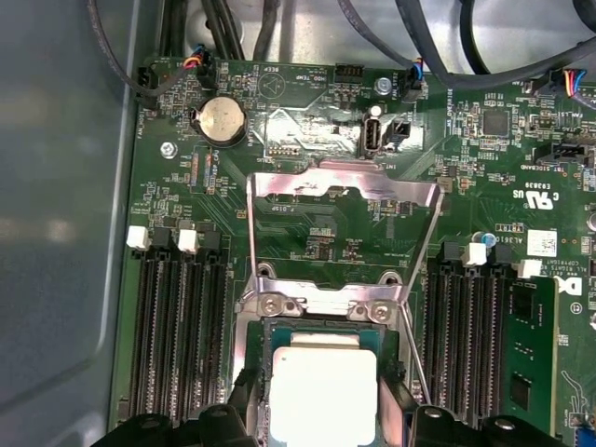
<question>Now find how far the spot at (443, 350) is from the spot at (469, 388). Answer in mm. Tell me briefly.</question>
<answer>The spot at (443, 350) lies at a distance from the spot at (469, 388) of about 19 mm.</answer>
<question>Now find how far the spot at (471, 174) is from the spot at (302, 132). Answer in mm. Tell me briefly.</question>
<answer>The spot at (471, 174) lies at a distance from the spot at (302, 132) of about 78 mm.</answer>
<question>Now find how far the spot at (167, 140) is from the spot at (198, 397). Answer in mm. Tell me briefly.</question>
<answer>The spot at (167, 140) lies at a distance from the spot at (198, 397) of about 114 mm.</answer>
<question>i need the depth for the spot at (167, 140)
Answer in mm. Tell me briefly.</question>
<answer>The camera is separated from the spot at (167, 140) by 166 mm.</answer>
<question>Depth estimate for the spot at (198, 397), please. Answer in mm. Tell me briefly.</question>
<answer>Relative to the camera, the spot at (198, 397) sits at a depth of 158 mm.</answer>
